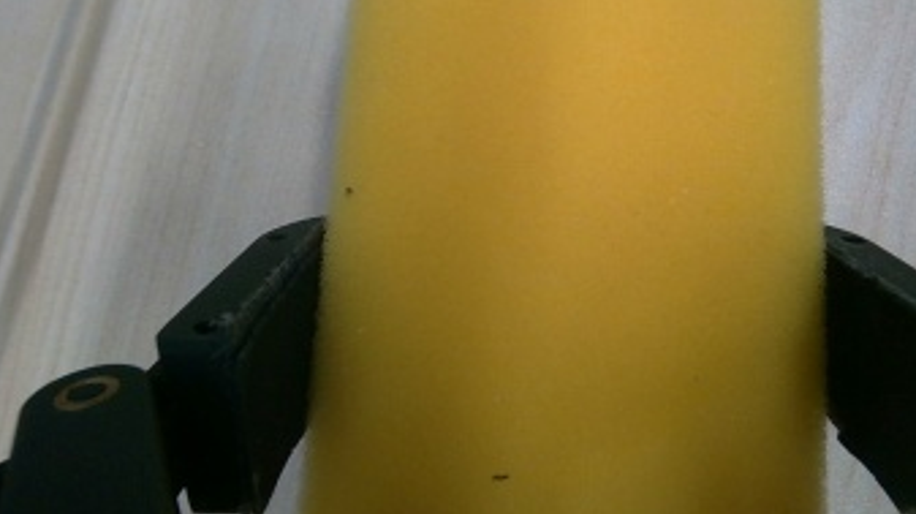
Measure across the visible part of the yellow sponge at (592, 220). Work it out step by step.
Actual span ≈ 6.6 cm
Edges: (330, 220), (819, 220)
Span in the image = 819 - 330 = 489 px
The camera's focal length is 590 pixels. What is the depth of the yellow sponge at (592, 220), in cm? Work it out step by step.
Distance from the camera = focal length * actual span / span in the image = 590 * 6.6 / 489 = 8.0 cm
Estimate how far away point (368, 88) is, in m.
0.078
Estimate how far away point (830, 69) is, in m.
0.121
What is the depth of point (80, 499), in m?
0.049
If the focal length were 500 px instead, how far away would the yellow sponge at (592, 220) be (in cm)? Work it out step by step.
Distance from the camera = focal length * actual span / span in the image = 500 * 6.6 / 489 = 6.7 cm
